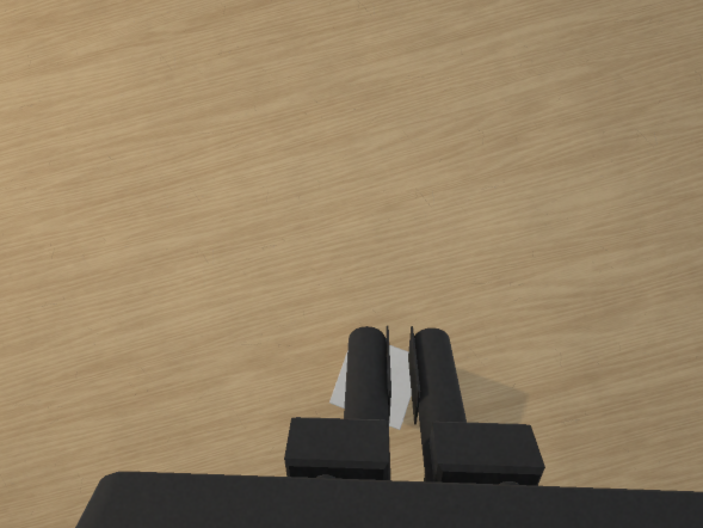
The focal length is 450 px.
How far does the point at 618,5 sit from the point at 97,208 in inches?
22.14

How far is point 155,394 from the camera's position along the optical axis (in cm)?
40.5

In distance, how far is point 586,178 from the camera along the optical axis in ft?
1.39

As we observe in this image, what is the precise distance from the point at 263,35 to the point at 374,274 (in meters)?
0.28

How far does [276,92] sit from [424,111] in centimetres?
15.1

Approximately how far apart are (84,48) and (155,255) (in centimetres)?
24.9

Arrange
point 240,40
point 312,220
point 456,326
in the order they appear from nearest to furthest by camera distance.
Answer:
point 456,326
point 312,220
point 240,40

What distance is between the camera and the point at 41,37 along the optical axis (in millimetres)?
487

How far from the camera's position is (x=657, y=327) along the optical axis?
1.291 ft

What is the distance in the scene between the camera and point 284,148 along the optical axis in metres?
0.45

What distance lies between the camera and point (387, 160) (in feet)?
1.43

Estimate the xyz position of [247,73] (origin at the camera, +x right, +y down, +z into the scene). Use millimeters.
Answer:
(-108, -197, 464)

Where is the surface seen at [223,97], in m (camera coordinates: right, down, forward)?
(-0.131, -0.171, 0.460)

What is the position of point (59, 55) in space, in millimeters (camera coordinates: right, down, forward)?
(-315, -224, 481)

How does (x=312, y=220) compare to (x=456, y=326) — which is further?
(x=312, y=220)

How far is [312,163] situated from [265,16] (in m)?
0.18

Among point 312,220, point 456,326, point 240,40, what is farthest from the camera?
point 240,40

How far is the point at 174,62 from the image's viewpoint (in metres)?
0.47

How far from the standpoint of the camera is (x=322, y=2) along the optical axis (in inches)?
18.73

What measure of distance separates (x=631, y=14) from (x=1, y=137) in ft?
2.16

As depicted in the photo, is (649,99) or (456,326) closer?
(456,326)

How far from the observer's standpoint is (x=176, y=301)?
42.1cm
